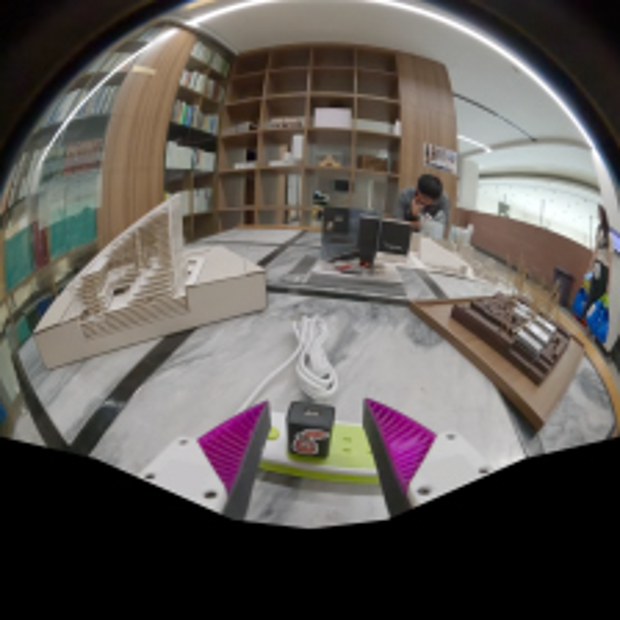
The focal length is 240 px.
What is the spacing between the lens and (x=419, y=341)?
0.430 m

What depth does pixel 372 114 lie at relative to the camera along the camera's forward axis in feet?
7.993

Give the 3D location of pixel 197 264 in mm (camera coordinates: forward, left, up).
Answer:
(517, 263, 105)

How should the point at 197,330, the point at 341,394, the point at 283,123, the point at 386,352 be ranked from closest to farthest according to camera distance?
the point at 341,394 → the point at 386,352 → the point at 197,330 → the point at 283,123

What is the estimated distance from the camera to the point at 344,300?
0.583 metres

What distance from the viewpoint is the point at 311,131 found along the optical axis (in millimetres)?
2338

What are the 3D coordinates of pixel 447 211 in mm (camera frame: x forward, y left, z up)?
(1593, -1089, 779)

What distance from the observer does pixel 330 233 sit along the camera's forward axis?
82.6cm

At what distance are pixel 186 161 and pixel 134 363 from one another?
250.7 cm

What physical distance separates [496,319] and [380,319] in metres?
0.289

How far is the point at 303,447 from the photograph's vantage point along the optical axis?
0.182 metres

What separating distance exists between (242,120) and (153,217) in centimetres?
379.2

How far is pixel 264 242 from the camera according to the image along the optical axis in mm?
1231

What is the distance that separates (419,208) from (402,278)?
124.4 centimetres

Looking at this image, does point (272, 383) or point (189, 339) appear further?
point (189, 339)

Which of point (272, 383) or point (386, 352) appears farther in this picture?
point (386, 352)

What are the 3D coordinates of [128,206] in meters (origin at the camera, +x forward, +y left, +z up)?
(1.337, 1.414, 0.803)

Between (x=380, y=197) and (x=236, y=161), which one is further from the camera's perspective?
(x=380, y=197)

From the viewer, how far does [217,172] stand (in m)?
2.562

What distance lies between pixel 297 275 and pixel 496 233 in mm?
6794

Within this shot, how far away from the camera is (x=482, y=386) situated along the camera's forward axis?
306 millimetres

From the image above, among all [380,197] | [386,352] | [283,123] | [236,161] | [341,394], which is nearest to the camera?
[341,394]

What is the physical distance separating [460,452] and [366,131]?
10.074 feet
